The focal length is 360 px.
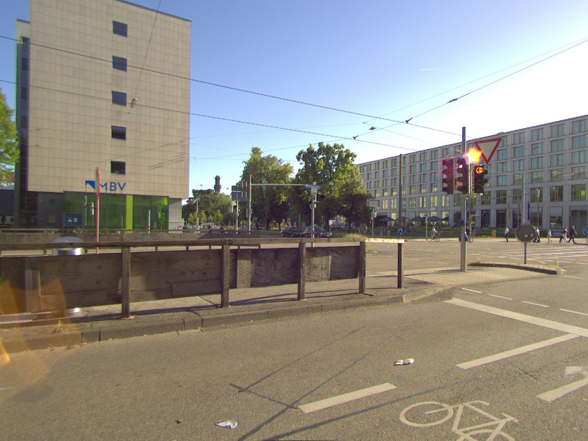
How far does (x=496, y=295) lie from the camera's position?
7.54 meters

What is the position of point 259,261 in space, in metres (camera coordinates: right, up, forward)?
(-0.58, -0.68, 6.16)

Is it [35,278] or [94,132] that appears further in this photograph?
[94,132]

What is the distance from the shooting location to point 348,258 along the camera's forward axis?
7145 mm

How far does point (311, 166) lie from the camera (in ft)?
215

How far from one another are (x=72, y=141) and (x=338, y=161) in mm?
44144

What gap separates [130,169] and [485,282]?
35.3m

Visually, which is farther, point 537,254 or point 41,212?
point 41,212

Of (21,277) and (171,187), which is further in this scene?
(171,187)

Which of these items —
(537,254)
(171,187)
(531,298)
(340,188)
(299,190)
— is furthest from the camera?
(299,190)

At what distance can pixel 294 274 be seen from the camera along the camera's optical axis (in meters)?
6.43

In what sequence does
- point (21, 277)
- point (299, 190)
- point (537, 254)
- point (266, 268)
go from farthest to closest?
point (299, 190) → point (537, 254) → point (266, 268) → point (21, 277)

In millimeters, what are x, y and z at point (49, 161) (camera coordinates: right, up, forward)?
(-22219, 5162, 33295)

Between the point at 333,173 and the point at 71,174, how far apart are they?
40785mm

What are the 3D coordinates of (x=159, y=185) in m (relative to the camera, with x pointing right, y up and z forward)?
(-14.03, 3.52, 37.94)

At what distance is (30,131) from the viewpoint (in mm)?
32610

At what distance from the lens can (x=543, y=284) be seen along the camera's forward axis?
9.04 meters

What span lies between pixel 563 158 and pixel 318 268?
282 feet

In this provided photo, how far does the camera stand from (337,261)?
700cm

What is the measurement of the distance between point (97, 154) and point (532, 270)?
36455mm

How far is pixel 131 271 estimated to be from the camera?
17.0 ft

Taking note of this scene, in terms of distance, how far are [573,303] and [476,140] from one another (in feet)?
18.6

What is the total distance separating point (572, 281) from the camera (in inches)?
374
